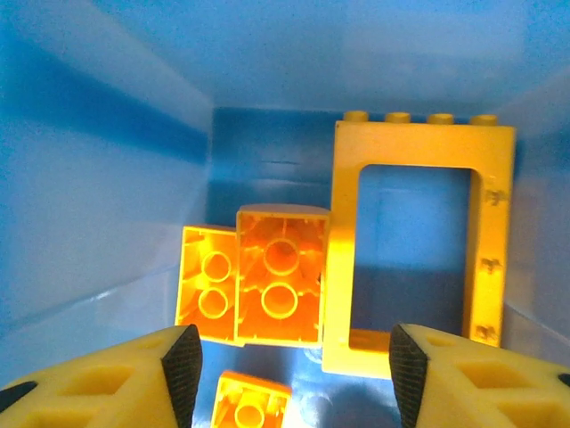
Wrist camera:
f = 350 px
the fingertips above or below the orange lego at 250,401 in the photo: above
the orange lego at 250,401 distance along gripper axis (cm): 3.0
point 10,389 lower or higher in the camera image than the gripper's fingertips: lower
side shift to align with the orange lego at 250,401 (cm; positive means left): +1.8
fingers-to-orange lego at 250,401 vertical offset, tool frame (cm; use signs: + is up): -6.6
